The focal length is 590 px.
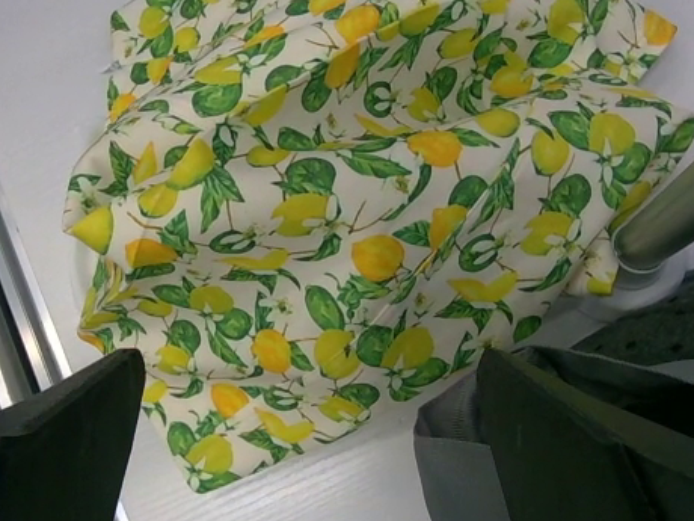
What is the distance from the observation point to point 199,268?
25.9cm

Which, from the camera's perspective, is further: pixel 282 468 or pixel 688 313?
pixel 282 468

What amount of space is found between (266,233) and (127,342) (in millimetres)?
139

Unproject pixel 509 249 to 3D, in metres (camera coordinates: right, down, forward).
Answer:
(0.072, -0.004, 0.268)

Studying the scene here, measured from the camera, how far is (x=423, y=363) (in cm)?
28.1

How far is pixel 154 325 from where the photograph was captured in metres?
0.31

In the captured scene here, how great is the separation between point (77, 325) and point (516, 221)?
0.889 ft

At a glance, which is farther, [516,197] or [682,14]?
[682,14]

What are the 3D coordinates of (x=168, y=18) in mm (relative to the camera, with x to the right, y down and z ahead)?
(-115, -155, 379)

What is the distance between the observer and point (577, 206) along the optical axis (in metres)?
0.27

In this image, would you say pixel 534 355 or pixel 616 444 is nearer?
pixel 616 444

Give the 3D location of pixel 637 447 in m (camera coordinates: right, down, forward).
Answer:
(0.041, 0.027, 0.085)

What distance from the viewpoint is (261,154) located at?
24.3 centimetres

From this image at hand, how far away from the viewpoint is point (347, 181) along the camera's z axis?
233 mm

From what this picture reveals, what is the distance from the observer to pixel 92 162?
260mm

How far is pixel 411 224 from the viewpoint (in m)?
0.24

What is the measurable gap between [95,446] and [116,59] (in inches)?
13.60

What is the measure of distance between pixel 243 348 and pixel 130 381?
15.3 cm

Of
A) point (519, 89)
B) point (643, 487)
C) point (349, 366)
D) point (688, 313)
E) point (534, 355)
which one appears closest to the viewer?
point (643, 487)

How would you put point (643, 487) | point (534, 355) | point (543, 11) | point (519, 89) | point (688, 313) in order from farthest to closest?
1. point (519, 89)
2. point (543, 11)
3. point (688, 313)
4. point (534, 355)
5. point (643, 487)

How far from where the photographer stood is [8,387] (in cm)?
35.9

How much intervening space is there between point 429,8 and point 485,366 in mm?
203

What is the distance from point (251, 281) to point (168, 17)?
0.694 feet
